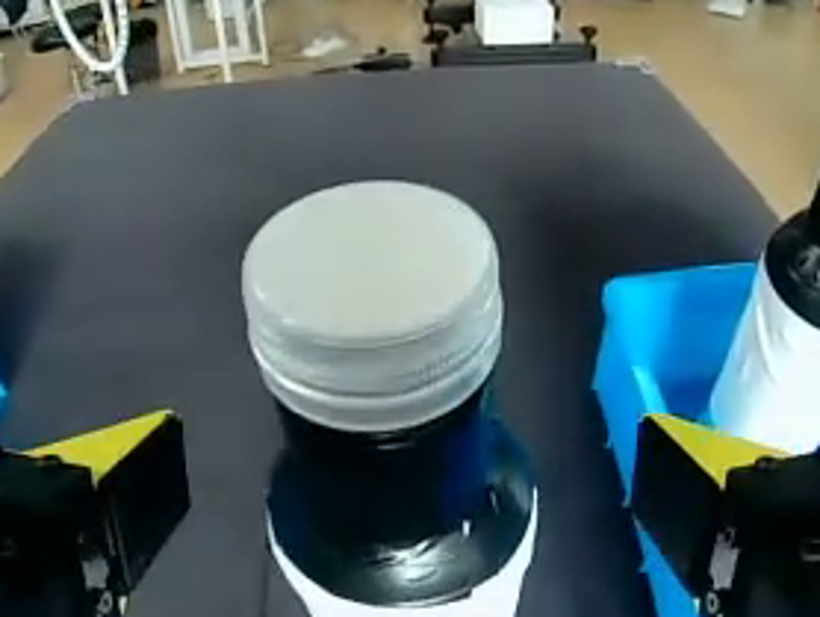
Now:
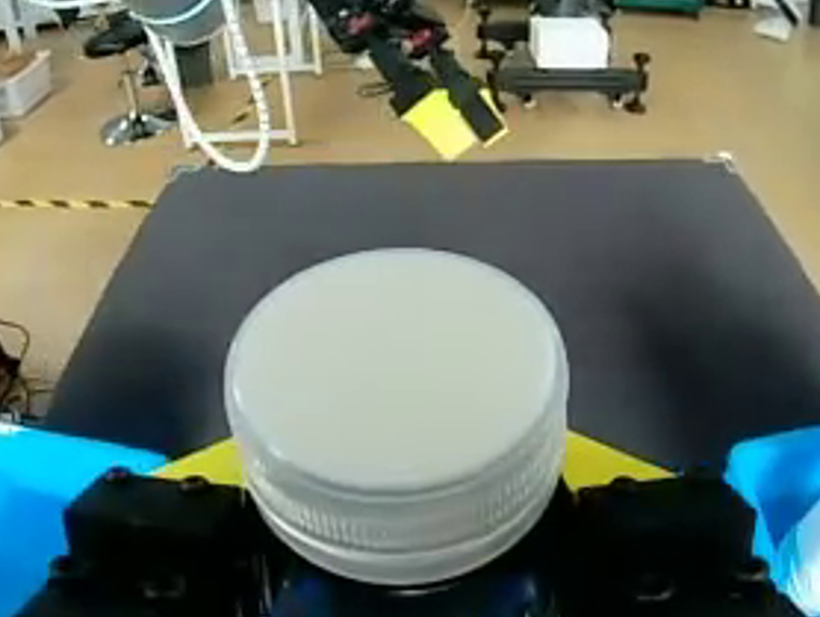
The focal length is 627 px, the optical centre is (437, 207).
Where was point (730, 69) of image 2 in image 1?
[684, 44]
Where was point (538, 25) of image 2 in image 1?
[482, 3]
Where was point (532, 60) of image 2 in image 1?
[478, 38]
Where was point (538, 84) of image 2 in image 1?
[483, 60]
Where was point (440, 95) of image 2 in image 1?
out of view
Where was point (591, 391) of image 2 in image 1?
hidden
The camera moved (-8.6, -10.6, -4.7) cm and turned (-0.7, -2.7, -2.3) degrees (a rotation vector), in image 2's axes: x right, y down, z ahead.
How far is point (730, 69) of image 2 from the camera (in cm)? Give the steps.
In image 1: (684, 44)
Lens distortion: too large to triangulate
Estimated depth ~ 299.5 cm
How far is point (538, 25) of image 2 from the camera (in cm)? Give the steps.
In image 1: (482, 3)
Lens distortion: too large to triangulate
Estimated depth ~ 246.9 cm
